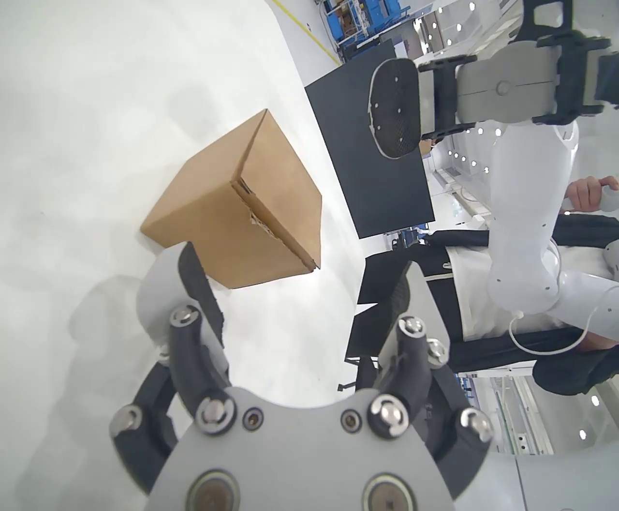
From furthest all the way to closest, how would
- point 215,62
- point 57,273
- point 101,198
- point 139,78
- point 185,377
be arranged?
point 215,62 → point 139,78 → point 101,198 → point 57,273 → point 185,377

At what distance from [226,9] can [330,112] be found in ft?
2.497

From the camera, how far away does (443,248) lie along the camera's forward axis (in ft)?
2.321

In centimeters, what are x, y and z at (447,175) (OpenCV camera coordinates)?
(343.7, -195.2, 534.0)

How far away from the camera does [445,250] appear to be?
700mm

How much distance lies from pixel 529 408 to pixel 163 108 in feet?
21.981

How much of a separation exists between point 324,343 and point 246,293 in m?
0.159

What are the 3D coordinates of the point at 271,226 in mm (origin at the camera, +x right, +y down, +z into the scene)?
(-18, -18, 136)

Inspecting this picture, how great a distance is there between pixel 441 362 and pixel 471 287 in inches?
27.32

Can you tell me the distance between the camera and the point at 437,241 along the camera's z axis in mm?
713

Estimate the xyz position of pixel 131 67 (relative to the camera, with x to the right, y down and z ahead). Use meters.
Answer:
(-0.129, -0.144, 0.161)

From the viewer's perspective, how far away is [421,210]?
1.035m

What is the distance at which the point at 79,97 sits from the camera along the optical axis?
12.9cm

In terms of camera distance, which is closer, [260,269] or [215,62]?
[260,269]

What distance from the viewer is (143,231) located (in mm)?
149

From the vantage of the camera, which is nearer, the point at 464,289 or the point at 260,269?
the point at 260,269

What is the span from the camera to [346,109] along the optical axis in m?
0.928

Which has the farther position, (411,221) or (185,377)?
(411,221)

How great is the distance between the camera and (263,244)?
147 mm

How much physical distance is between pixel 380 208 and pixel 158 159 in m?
1.049

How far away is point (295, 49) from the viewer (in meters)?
2.554

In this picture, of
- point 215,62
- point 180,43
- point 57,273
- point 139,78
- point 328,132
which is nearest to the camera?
point 57,273

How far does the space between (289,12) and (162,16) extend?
3.796 m
